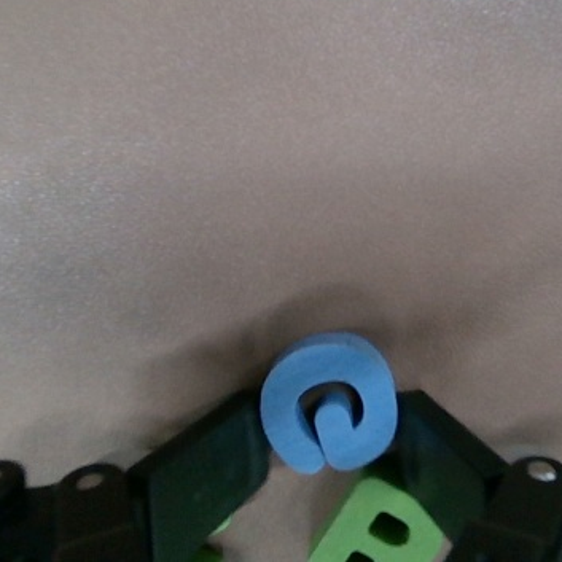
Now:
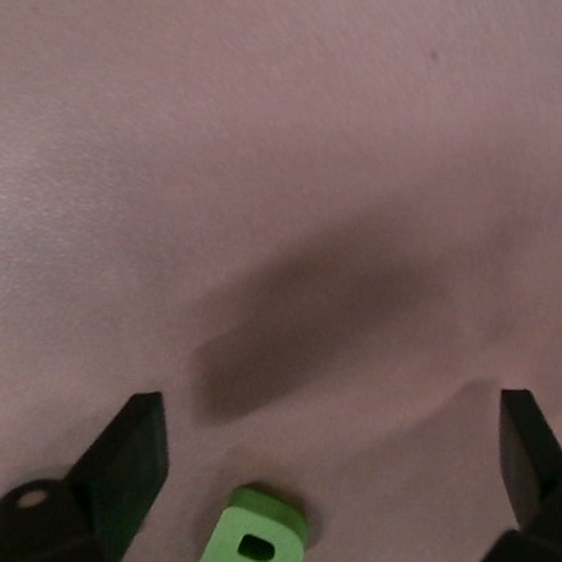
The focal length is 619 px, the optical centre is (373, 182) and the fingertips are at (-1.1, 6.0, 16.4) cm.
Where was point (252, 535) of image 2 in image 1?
[388, 513]
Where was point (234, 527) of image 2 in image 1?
[365, 506]
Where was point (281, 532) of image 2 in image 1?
[417, 516]
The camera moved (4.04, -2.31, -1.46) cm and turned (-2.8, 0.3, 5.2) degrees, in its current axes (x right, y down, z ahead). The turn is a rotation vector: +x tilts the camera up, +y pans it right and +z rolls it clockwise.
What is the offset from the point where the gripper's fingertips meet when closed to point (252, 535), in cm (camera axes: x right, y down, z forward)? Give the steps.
In image 1: (388, 513)
Lens distortion: small
Corrected for the turn = (388, 513) rotated by (2.8, -0.3, -5.2) degrees = (412, 473)
Disparity in x = 412 − 252 = 160 px
Pixels from centre = 412 − 373 = 39 px
Depth = (focal length × move right − pixels from centre × move ahead) / disparity = (619 × 4.04 − 39 × (-1.46)) / 160 = (2500.76 − (-56.94)) / 160 = 2557.7 / 160 = 16.0 cm
Right of the camera = (x − centre x) × depth / focal length = (252 − 373) × 16.0 / 619 = -3.1 cm
Down from the camera = (y − centre y) × depth / focal length = (535 − 182) × 16.0 / 619 = 9.1 cm
Offset = (right, down, depth) − fingertips = (-3.1, 9.1, 16.0) − (-1.1, 6.0, 16.4) = (-2.0, 3.1, -0.4) cm
Would closing now pinch that exact spot? no
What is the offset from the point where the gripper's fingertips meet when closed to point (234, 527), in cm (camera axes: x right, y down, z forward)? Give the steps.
In image 1: (365, 506)
Lens distortion: small
Corrected for the turn = (365, 506) rotated by (2.8, -0.3, -5.2) degrees = (389, 468)
Disparity in x = 389 − 234 = 155 px
Pixels from centre = 389 − 373 = 16 px
Depth = (focal length × move right − pixels from centre × move ahead) / disparity = (619 × 4.04 − 16 × (-1.46)) / 155 = (2500.76 − (-23.36)) / 155 = 2524.12 / 155 = 16.3 cm
Right of the camera = (x − centre x) × depth / focal length = (234 − 373) × 16.3 / 619 = -3.7 cm
Down from the camera = (y − centre y) × depth / focal length = (527 − 182) × 16.3 / 619 = 9.1 cm
Offset = (right, down, depth) − fingertips = (-3.7, 9.1, 16.3) − (-1.1, 6.0, 16.4) = (-2.6, 3.1, -0.1) cm
Would closing now pinch that exact spot? no
